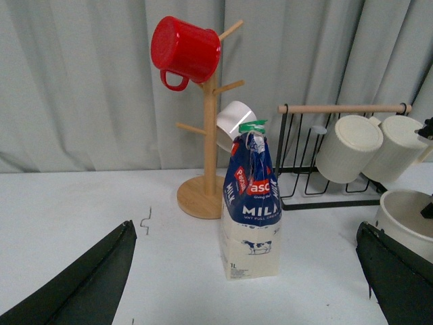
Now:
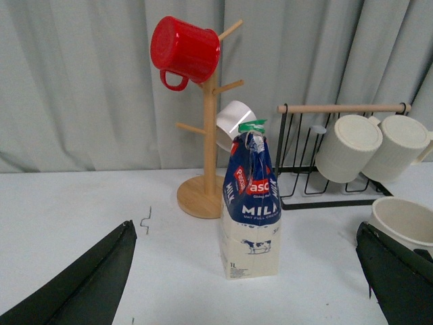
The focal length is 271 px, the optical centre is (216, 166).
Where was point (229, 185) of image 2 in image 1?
[229, 186]
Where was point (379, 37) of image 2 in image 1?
[380, 38]
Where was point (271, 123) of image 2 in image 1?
[272, 123]
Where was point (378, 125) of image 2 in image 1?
[379, 126]
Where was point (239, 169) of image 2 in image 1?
[240, 169]
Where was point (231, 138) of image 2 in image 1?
[232, 138]
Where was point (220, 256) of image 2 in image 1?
[221, 257]
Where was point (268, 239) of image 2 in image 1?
[269, 239]
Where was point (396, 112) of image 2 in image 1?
[396, 113]
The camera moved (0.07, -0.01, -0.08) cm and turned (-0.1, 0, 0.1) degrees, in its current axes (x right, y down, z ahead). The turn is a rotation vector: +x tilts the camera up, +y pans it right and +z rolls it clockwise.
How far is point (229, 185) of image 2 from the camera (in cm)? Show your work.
In image 1: (229, 186)
Lens distortion: small
With the camera's turn undone = (229, 186) rotated by (0.1, 0, -0.1) degrees = (229, 186)
Shift in y = 186 − 185 = 1 px, too small to triangulate
Depth ≈ 34.4 cm
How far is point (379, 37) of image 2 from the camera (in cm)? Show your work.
In image 1: (380, 38)
Lens distortion: small
With the camera's turn undone = (380, 38) rotated by (0.1, 0, -0.1) degrees = (380, 37)
Shift in x = 380 − 379 = 1 px, too small to triangulate
Depth ≈ 46.5 cm
